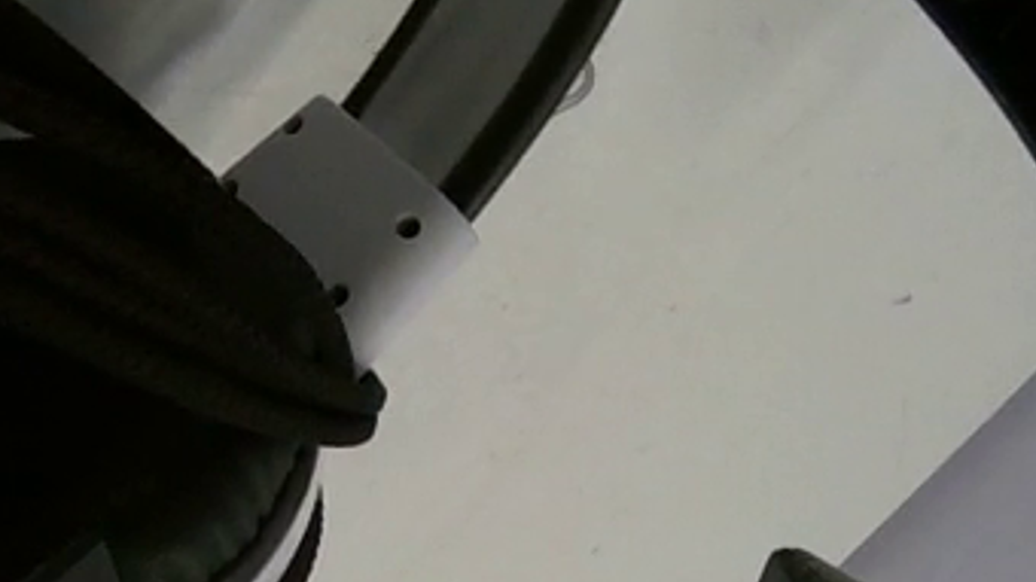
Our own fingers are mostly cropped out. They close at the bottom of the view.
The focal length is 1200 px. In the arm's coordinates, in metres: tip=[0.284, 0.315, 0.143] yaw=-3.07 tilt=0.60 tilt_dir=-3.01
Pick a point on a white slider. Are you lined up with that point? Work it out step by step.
White slider: pixel (361, 217)
Spot straight below the gripper: (312, 422)
Error right in the image ~ 0.027 m
Error up in the image ~ 0.002 m
Image right, in the arm's axes = (cos(yaw), sin(yaw)) = (cos(-3.07), sin(-3.07)) = (-0.997, -0.072)
Image up, in the arm's axes = (-sin(yaw), cos(yaw)) = (0.072, -0.997)
Move = error right * image right + error up * image up = 0.027 * (-0.997, -0.072) + 0.002 * (0.072, -0.997) = (-0.027, -0.004) m
New position = tip + move = (0.284, 0.315) + (-0.027, -0.004) = (0.257, 0.311) m
Length of the move = sqrt((-0.027)**2 + (-0.004)**2) = 0.027 m
Lined up (within 0.02 m)? 0.027 >= 0.02, so no
